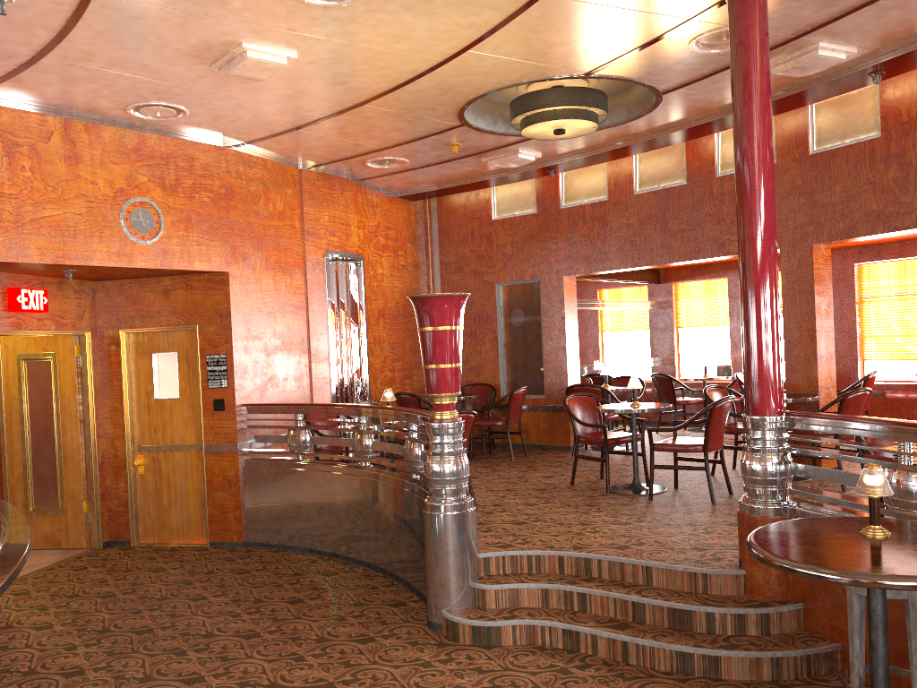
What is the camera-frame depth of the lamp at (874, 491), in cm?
287.8
